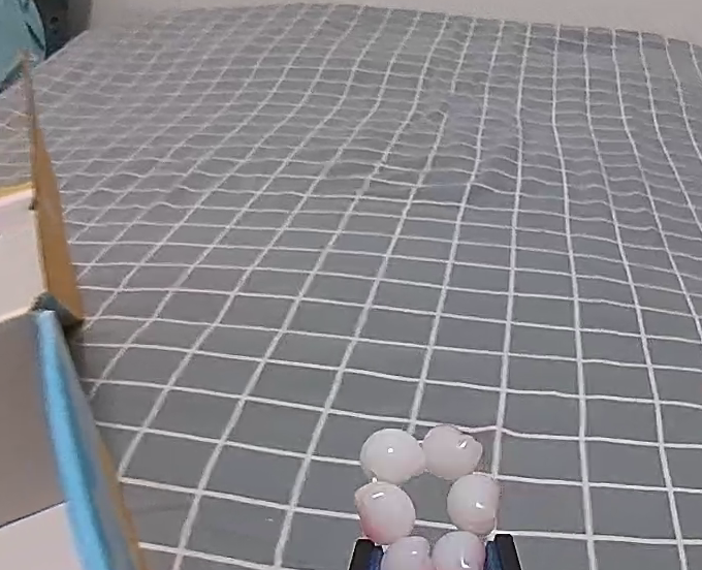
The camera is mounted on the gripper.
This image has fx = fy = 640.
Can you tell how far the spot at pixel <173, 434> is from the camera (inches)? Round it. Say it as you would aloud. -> fourteen inches
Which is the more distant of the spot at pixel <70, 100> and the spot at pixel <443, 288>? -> the spot at pixel <70, 100>
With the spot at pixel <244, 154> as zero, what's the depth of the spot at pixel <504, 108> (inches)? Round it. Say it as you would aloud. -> four inches
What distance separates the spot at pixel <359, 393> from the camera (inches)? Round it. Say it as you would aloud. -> fifteen inches
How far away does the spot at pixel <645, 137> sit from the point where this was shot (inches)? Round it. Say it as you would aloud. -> thirty inches
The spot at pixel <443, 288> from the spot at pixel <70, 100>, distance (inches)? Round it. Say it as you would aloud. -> twenty-nine inches
